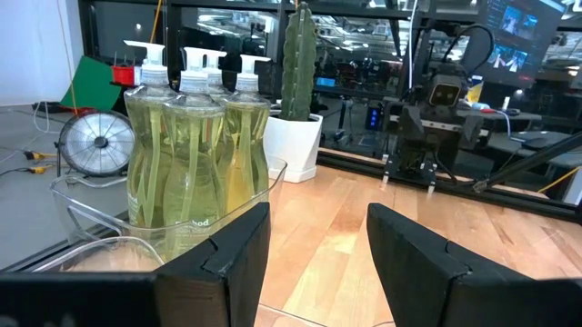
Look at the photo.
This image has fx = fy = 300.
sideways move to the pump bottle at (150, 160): left by 17 centimeters
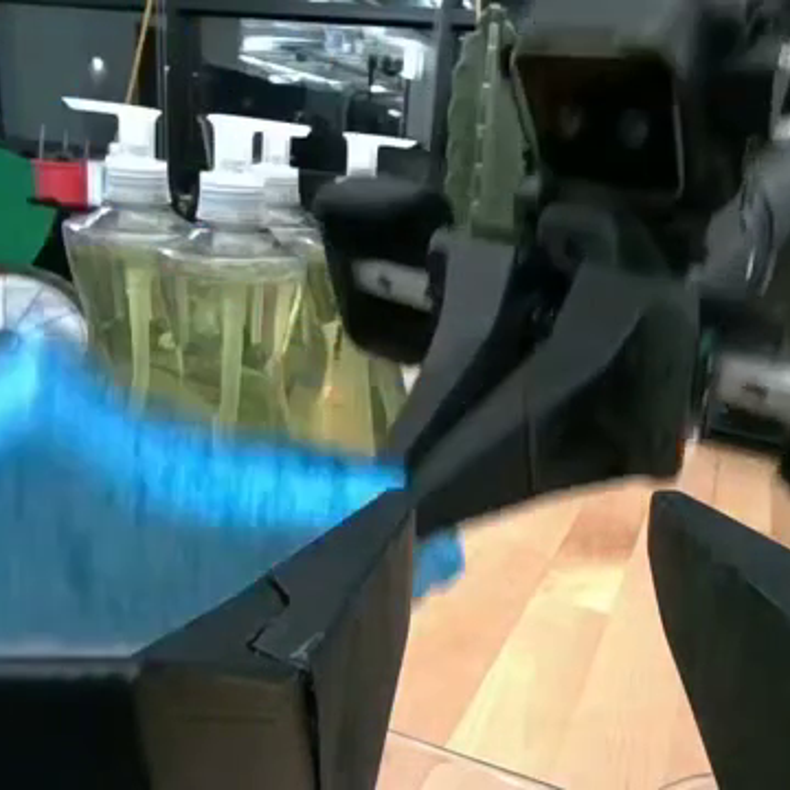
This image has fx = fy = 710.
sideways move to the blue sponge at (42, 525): left by 8 centimeters
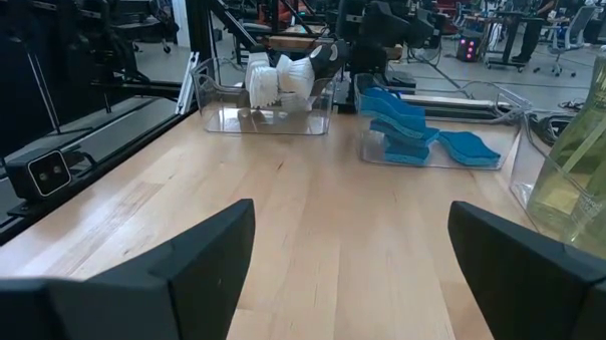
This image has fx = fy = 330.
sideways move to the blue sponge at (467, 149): right by 20 centimeters
